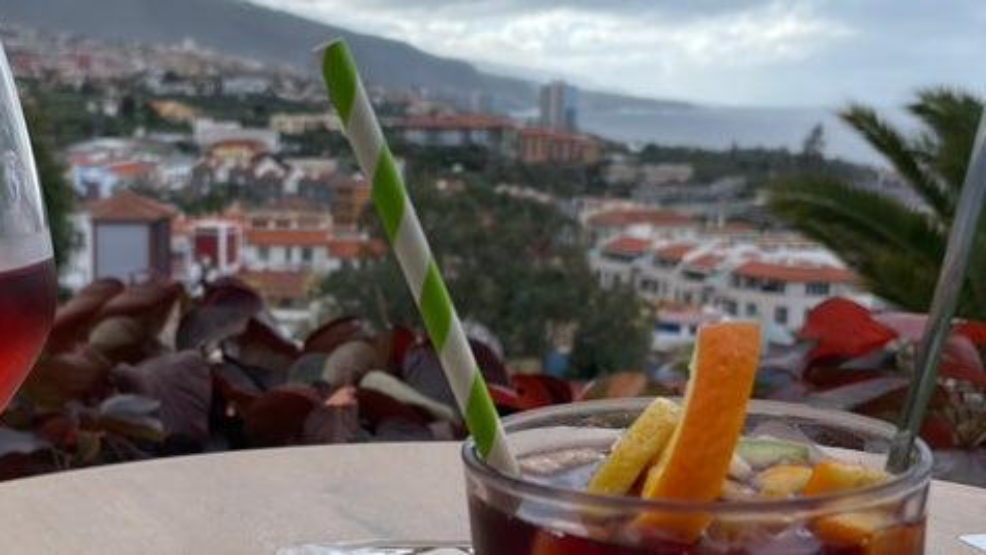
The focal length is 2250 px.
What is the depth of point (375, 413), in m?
0.676
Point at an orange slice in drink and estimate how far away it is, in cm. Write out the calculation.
Pixel: (705, 427)
Edge pixels: (668, 533), (740, 322)
Size in pixels = sqrt((740 - 668)^2 + (533 - 322)^2) = 223 px
Physical size: about 4.9 cm
Depth = focal length * physical size / size in pixels = 2250 * 4.9 / 223 = 49.4 cm
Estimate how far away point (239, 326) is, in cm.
71.2
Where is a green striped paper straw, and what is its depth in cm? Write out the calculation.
Pixel: (415, 255)
Edge pixels: (328, 44), (502, 471)
Size in pixels = sqrt((502 - 328)^2 + (471 - 44)^2) = 461 px
Physical size: about 10.3 cm
Depth = focal length * physical size / size in pixels = 2250 * 10.3 / 461 = 50.3 cm
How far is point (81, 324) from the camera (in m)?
0.709
